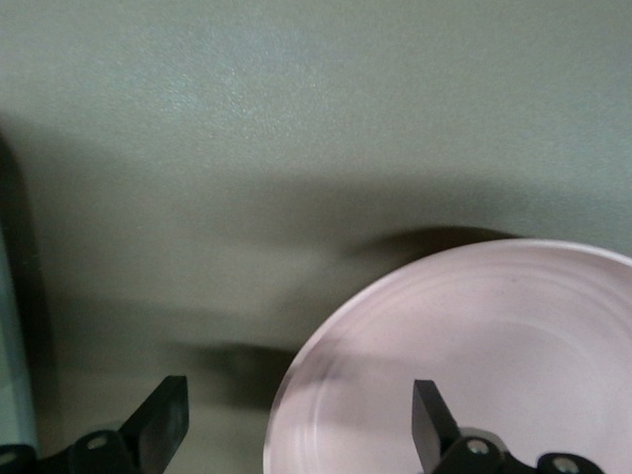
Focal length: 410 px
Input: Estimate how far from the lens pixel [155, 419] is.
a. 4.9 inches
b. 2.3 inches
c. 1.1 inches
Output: a. 4.9 inches
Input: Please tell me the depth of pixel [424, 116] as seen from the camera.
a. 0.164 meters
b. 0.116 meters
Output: a. 0.164 meters
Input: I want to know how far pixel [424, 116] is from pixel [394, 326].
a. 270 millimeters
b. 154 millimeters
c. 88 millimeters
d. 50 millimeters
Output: c. 88 millimeters
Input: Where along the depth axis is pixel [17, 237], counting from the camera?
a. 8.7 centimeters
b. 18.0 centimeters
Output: b. 18.0 centimeters
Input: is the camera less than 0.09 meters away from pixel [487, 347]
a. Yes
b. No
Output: b. No
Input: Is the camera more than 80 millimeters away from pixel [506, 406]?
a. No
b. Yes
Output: b. Yes
